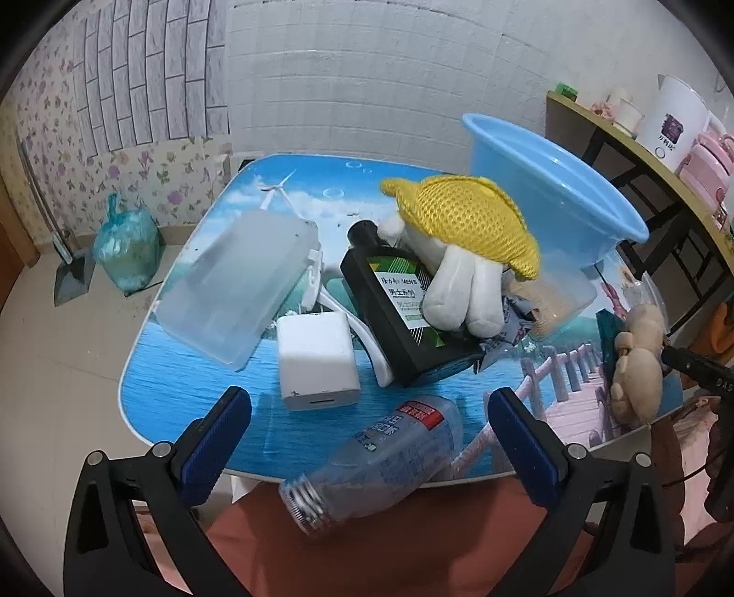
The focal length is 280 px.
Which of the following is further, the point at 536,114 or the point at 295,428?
the point at 536,114

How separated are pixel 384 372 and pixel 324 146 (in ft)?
2.49

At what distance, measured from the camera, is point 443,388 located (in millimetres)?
158

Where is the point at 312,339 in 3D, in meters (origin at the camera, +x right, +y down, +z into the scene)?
(-0.028, 0.016, 0.137)

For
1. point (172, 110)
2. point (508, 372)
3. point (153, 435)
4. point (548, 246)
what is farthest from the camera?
point (172, 110)

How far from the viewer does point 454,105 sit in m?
0.60

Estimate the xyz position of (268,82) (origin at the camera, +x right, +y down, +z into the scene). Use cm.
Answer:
(-26.1, -58.3, 52.5)

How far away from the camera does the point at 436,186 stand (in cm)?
15.5

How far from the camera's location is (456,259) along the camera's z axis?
0.14 metres

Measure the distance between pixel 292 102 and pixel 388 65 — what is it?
0.27m

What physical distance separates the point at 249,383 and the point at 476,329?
128 millimetres

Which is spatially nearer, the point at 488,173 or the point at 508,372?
the point at 508,372

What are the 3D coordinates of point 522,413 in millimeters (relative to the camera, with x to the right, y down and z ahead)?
(53, 37, 83)

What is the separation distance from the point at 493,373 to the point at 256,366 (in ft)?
0.48

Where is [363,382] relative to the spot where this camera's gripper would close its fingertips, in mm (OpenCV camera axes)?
(-3, 7, 24)

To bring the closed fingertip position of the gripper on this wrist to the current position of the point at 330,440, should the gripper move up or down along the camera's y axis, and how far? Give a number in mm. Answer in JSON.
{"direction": "down", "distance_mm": 34}

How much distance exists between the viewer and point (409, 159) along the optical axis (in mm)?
744

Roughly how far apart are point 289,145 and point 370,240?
0.69 metres

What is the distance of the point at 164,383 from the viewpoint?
13.4 cm

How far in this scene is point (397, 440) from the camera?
0.331 feet

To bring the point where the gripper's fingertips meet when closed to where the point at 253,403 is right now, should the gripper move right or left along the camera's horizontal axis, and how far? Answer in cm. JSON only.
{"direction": "left", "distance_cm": 6.3}

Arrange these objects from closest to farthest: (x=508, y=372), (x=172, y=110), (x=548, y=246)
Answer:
(x=508, y=372) < (x=548, y=246) < (x=172, y=110)

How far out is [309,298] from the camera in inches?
6.06

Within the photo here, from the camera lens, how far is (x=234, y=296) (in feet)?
0.47

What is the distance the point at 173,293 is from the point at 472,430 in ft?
0.63

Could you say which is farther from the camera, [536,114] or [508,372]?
[536,114]

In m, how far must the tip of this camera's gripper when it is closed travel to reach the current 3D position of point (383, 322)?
0.03
